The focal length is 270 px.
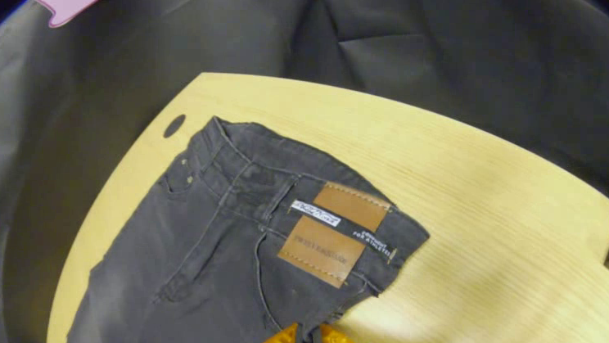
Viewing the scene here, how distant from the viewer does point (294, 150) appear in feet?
0.694

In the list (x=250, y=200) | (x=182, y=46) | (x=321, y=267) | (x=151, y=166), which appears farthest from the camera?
(x=182, y=46)

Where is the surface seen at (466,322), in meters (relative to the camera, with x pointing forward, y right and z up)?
(0.094, 0.085, -0.082)

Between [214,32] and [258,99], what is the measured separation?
0.360 m

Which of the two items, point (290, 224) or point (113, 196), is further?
point (113, 196)

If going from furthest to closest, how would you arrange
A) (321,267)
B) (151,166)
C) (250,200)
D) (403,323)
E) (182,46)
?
(182,46) → (151,166) → (250,200) → (321,267) → (403,323)

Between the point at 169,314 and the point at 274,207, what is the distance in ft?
0.455

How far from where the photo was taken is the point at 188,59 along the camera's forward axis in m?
0.510

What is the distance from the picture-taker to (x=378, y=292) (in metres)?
0.123

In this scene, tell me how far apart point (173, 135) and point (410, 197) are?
0.385 m

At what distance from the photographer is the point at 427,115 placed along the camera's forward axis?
18.6 centimetres

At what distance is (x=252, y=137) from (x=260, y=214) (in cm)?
9.5

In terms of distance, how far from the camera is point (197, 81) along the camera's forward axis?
20.44 inches

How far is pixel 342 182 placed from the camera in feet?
0.572

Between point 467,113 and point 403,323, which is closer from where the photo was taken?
point 403,323

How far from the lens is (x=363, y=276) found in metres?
0.131

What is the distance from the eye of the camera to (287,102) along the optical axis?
28.3cm

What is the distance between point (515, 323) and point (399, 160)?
0.454ft

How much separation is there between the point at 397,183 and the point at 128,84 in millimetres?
562

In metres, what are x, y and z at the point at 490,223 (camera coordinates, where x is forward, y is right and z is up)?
(0.119, 0.106, -0.028)

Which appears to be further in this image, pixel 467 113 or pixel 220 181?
pixel 467 113

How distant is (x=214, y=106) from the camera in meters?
0.381

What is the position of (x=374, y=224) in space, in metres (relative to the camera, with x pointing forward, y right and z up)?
(0.146, 0.041, -0.034)
